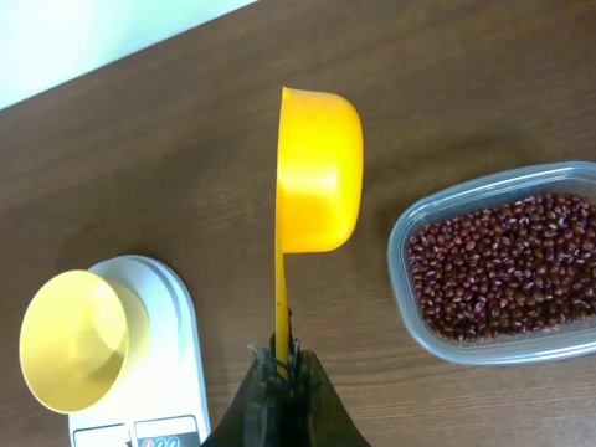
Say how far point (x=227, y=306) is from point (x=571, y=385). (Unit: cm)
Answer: 29.3 cm
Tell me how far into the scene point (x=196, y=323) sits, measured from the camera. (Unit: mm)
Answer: 393 mm
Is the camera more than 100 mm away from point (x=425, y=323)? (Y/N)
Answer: Y
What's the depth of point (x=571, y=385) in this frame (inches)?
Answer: 11.8 in
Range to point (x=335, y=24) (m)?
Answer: 0.421 m
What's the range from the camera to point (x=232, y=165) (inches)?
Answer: 16.7 in
